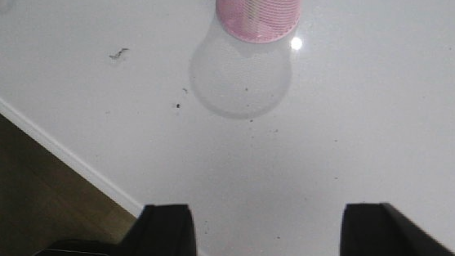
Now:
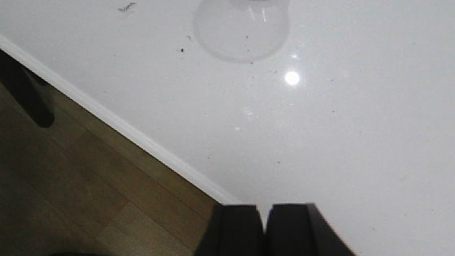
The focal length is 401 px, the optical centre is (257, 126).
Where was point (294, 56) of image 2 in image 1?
[296, 111]
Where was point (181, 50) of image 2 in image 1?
[177, 105]
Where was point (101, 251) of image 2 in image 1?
[105, 238]
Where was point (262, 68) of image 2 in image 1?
[263, 126]
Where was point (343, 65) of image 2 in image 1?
[348, 121]
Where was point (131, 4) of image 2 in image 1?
[123, 50]
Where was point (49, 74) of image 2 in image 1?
[38, 135]
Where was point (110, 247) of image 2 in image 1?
[113, 234]
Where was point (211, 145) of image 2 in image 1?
[209, 218]
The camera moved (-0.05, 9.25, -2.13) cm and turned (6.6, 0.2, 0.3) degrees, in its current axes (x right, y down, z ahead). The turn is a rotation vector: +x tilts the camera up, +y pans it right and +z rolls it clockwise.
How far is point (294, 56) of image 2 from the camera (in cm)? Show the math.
Match in image 1: (296, 111)
Lens distortion: small
Corrected for the turn = (296, 111) rotated by (-6.6, -0.2, -0.3) degrees = (295, 157)
Parallax in y = 157 - 56 = 101 px
Pixels from centre = 157 - 126 = 31 px
Depth = (focal length * move down - pixels from centre * move ahead) / parallax = (401 * 9.25 - 31 * (-2.13)) / 101 = (3709.25 - (-66.03)) / 101 = 3775.28 / 101 = 37.4 cm
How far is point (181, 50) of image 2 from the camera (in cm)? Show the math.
Match in image 1: (177, 105)
Lens distortion: small
Corrected for the turn = (177, 105) rotated by (-6.6, -0.2, -0.3) degrees = (176, 152)
Parallax in y = 152 - 50 = 102 px
Pixels from centre = 152 - 126 = 26 px
Depth = (focal length * move down - pixels from centre * move ahead) / parallax = (401 * 9.25 - 26 * (-2.13)) / 102 = (3709.25 - (-55.38)) / 102 = 3764.63 / 102 = 36.9 cm
